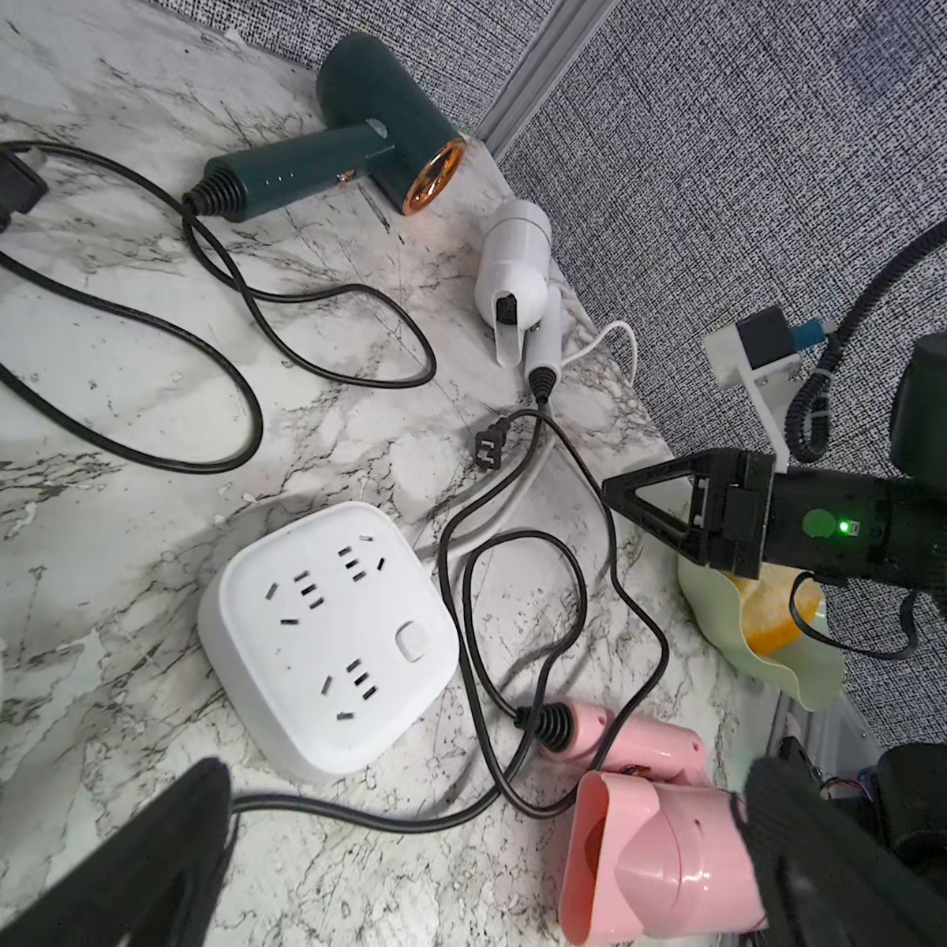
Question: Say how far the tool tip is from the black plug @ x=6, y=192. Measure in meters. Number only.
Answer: 0.287

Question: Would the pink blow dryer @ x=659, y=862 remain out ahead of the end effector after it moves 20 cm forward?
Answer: nope

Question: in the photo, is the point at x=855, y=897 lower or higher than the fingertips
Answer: lower

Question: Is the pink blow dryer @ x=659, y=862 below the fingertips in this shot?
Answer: yep

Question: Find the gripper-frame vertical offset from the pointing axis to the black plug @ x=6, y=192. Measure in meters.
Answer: up by 0.090

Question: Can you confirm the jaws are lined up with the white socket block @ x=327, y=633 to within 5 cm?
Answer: nope

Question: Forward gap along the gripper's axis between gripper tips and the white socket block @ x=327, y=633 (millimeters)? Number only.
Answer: 105

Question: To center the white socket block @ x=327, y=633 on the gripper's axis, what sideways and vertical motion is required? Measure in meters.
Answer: left by 0.061, then down by 0.061

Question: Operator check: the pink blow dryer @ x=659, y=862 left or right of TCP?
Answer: right

